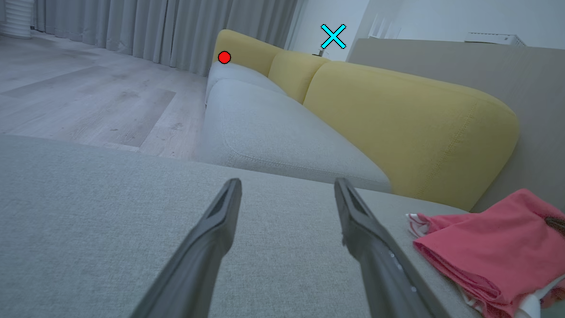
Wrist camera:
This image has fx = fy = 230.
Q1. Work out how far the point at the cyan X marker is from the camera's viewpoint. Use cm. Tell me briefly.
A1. Depth: 208.5 cm.

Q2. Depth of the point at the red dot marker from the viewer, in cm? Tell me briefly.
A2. The camera is 258.2 cm from the point at the red dot marker.

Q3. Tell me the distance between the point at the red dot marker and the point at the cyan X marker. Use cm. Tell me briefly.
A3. Best guess: 119.0 cm.

